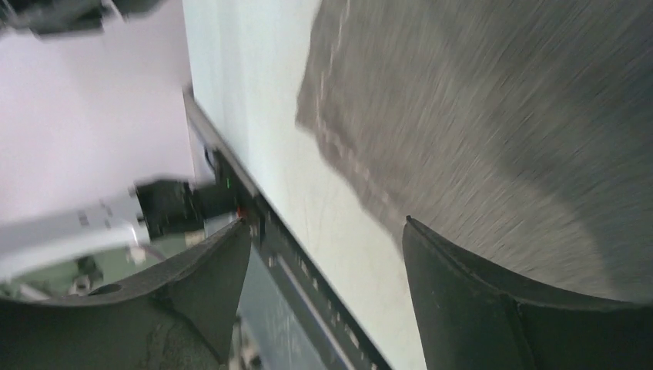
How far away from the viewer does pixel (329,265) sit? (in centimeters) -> Pixel (329,265) sits about 35.4 centimeters away.
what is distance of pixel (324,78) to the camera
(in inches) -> About 10.3 inches from the camera.
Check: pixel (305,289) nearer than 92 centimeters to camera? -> Yes.
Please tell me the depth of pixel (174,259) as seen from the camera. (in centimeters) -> Maybe 9.5 centimeters.
